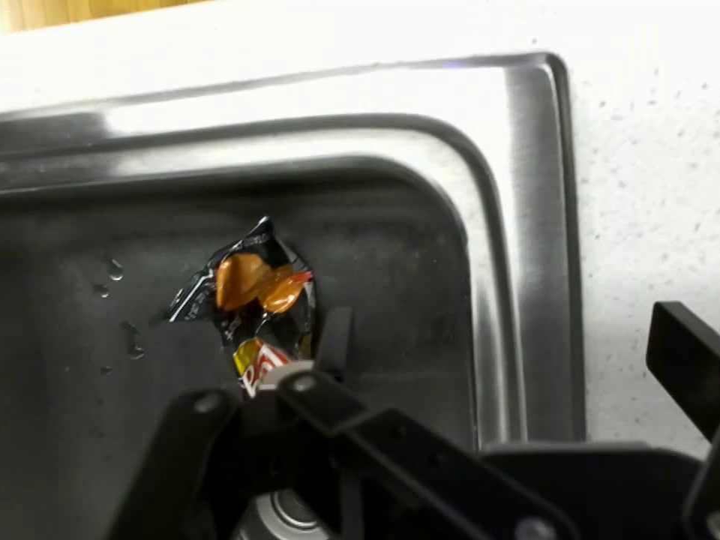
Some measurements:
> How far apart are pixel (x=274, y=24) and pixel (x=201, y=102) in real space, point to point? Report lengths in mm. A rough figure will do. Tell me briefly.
Estimated: 52 millimeters.
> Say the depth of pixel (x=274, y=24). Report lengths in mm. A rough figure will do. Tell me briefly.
Roughly 261 millimeters.
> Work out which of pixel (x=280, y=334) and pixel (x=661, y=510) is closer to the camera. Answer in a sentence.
Pixel (x=661, y=510) sits closer.
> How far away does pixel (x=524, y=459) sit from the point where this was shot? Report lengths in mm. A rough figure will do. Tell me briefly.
90 millimeters.
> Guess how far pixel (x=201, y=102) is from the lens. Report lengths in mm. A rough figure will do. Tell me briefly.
Looks like 275 millimeters.
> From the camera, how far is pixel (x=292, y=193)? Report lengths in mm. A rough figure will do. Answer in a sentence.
It's roughly 380 millimeters from the lens.
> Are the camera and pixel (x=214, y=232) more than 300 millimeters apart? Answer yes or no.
yes
